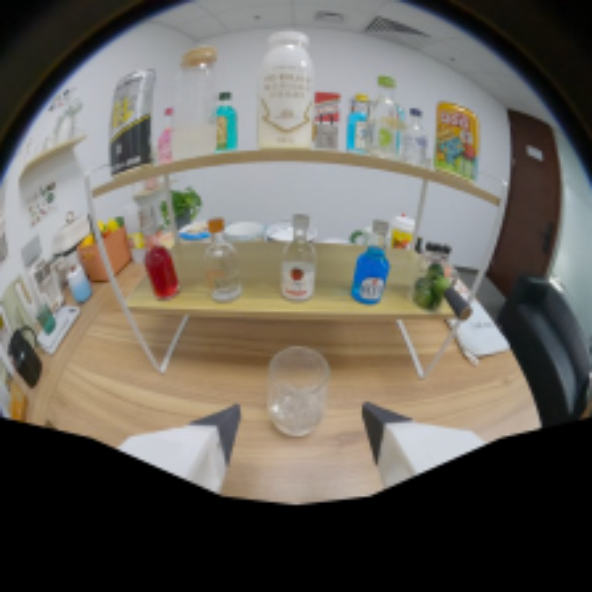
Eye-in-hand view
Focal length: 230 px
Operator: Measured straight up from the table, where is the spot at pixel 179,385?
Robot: About 0.0 inches.
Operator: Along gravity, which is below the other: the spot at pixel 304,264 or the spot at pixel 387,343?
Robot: The spot at pixel 387,343.
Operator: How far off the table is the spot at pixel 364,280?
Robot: About 7.6 inches.
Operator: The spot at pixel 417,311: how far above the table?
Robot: About 6.3 inches.
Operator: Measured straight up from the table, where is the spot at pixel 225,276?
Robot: About 7.7 inches.
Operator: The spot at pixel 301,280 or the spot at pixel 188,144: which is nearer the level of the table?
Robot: The spot at pixel 301,280.
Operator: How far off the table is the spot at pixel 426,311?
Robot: About 6.3 inches.
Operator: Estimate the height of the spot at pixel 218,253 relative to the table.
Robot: About 8.7 inches.
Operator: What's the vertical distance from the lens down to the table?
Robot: About 12.8 inches.
